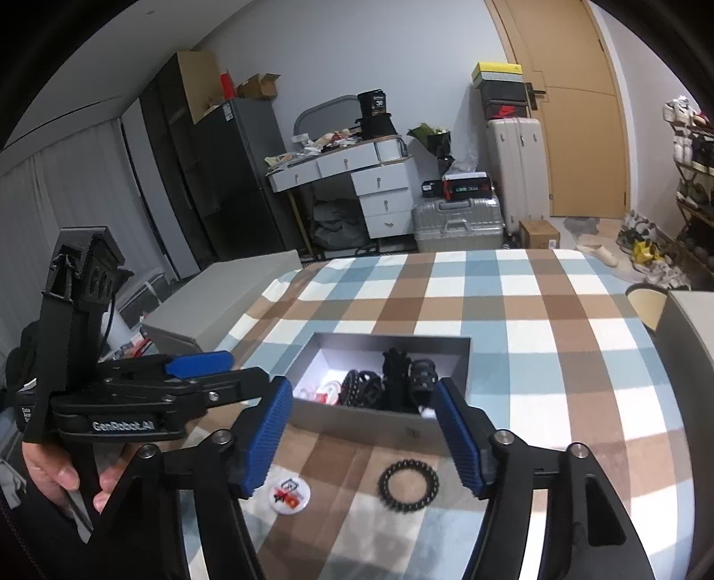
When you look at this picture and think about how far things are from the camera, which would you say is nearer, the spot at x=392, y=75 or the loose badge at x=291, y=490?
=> the loose badge at x=291, y=490
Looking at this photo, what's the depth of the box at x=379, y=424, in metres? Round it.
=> 0.22 metres
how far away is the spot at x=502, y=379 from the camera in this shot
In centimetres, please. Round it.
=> 27 centimetres
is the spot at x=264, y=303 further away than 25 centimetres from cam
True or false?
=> true
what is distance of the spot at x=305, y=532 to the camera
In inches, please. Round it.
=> 7 inches
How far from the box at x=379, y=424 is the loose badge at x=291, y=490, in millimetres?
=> 113 millimetres
